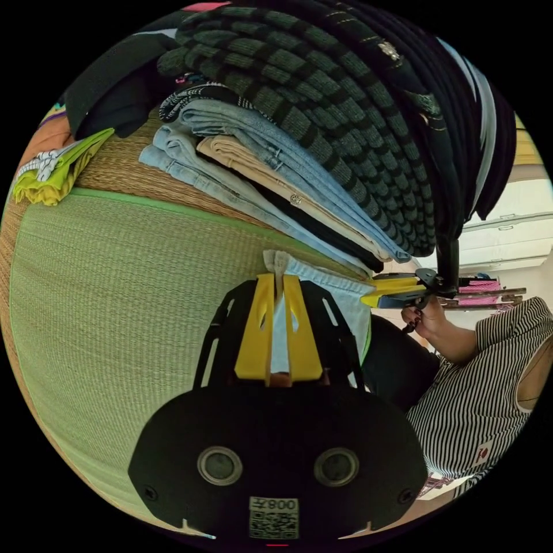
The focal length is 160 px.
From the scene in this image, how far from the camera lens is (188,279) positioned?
170 millimetres

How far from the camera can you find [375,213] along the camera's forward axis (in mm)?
144

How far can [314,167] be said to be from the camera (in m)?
0.123

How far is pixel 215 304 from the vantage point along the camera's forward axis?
7.23 inches

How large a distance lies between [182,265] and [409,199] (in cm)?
26.0

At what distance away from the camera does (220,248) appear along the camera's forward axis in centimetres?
18.8

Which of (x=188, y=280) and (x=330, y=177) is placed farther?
(x=188, y=280)

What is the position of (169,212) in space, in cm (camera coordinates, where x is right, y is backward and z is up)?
(-13.2, -15.7, 8.4)

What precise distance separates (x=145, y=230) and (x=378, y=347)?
0.466 metres

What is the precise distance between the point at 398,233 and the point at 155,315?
0.317 m

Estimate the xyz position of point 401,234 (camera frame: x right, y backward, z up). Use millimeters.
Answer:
(169, -182, 66)

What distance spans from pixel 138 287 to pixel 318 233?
0.241 m

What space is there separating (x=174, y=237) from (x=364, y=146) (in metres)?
0.210

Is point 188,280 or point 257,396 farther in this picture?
point 188,280

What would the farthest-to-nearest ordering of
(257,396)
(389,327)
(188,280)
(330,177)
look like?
(389,327)
(188,280)
(330,177)
(257,396)

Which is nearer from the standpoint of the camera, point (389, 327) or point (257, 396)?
point (257, 396)

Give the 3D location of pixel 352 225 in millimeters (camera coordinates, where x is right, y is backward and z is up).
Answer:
(94, -190, 73)

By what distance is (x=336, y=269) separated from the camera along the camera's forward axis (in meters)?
0.268

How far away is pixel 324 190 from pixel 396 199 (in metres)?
0.082

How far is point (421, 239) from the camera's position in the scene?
18.1cm

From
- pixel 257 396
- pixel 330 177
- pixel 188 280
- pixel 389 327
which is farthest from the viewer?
pixel 389 327

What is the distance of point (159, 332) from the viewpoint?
0.151 m

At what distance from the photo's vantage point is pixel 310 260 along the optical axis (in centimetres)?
24.6
